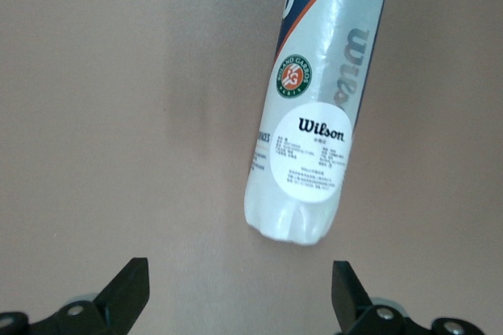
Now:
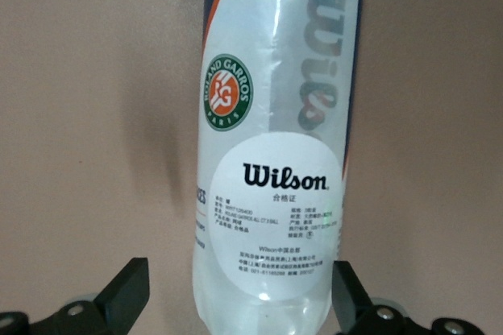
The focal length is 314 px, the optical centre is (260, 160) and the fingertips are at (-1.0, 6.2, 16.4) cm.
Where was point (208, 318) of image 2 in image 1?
[259, 214]
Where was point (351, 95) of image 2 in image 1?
[363, 88]
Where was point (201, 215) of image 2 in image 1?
[263, 149]
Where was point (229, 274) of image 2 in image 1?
[280, 183]
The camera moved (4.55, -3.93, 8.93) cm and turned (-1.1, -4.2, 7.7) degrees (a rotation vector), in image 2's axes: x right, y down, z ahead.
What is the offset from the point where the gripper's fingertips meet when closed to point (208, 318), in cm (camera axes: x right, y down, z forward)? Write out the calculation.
Match in image 1: (259, 214)
Lens distortion: small
With the camera's turn undone = (259, 214) rotated by (1.1, 4.2, -7.7) degrees = (289, 206)
Disparity in y = 206 − 318 = -112 px
Pixels from centre = 206 − 160 = 46 px
Depth = (focal length × move down − pixels from centre × move ahead) / disparity = (314 × (-3.93) − 46 × 8.93) / (-112) = (-1234.02 − 410.78) / (-112) = -1644.8 / (-112) = 14.7 cm
Right of the camera = (x − centre x) × depth / focal length = (208 − 260) × 14.7 / 314 = -2.4 cm
Down from the camera = (y − centre y) × depth / focal length = (318 − 160) × 14.7 / 314 = 7.4 cm
Offset = (right, down, depth) − fingertips = (-2.4, 7.4, 14.7) − (-1.0, 6.2, 16.4) = (-1.4, 1.2, -1.7) cm
Would closing now pinch that exact spot? maybe
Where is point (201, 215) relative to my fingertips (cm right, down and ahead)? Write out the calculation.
Match in image 1: (263, 149)
Lens distortion: small
With the camera's turn undone = (263, 149) rotated by (1.1, 4.2, -7.7) degrees = (284, 141)
Disparity in x = 284 − 201 = 83 px
Pixels from centre = 284 − 260 = 24 px
Depth = (focal length × move right − pixels from centre × move ahead) / disparity = (314 × 4.55 − 24 × 8.93) / 83 = (1428.7 − 214.32) / 83 = 1214.38 / 83 = 14.6 cm
Right of the camera = (x − centre x) × depth / focal length = (201 − 260) × 14.6 / 314 = -2.7 cm
Down from the camera = (y − centre y) × depth / focal length = (215 − 160) × 14.6 / 314 = 2.6 cm
Offset = (right, down, depth) − fingertips = (-2.7, 2.6, 14.6) − (-1.0, 6.2, 16.4) = (-1.7, -3.6, -1.8) cm
Would closing now pinch that exact spot? no
